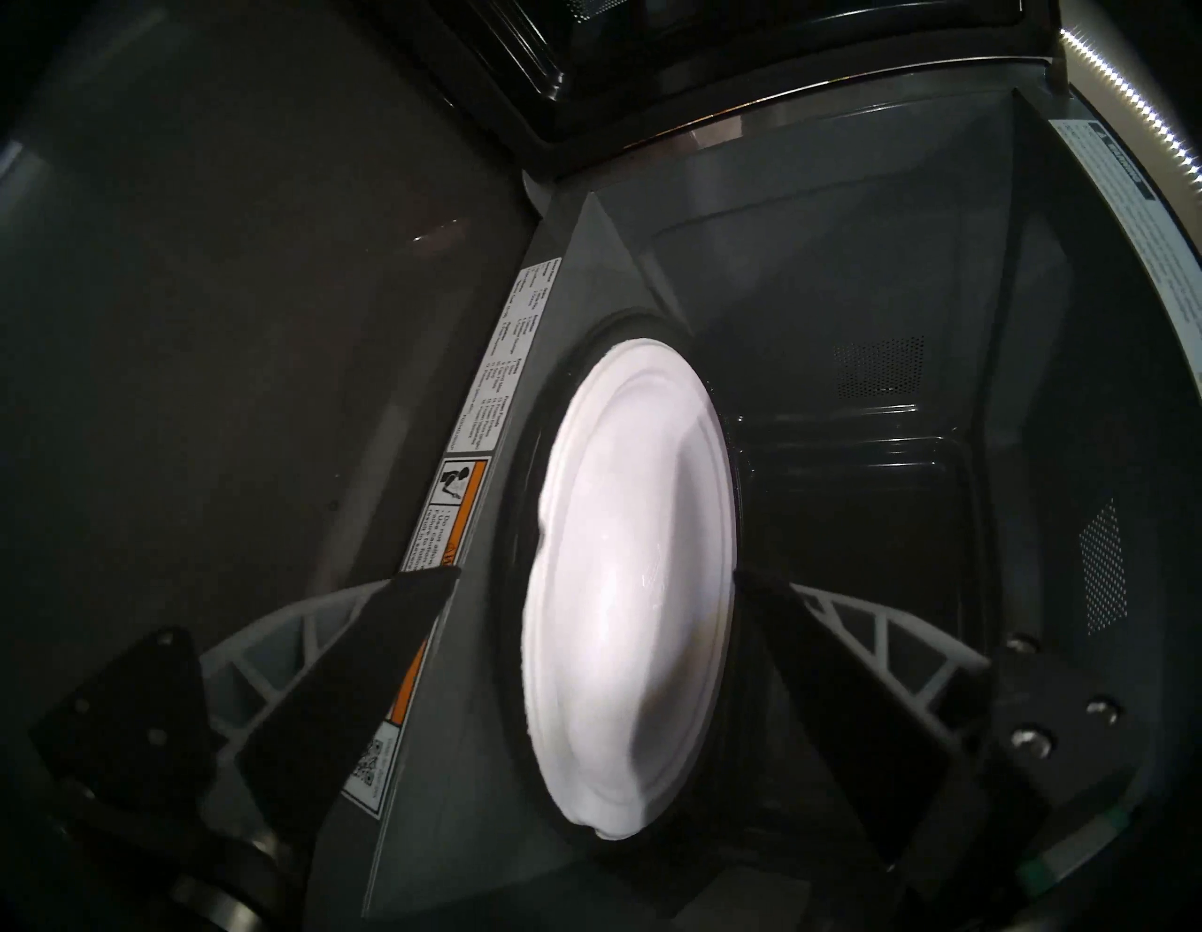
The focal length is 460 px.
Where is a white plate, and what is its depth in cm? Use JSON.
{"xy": [632, 590], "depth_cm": 24.7}
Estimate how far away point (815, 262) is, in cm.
26.9
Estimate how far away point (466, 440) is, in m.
0.20
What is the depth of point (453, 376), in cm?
22.3
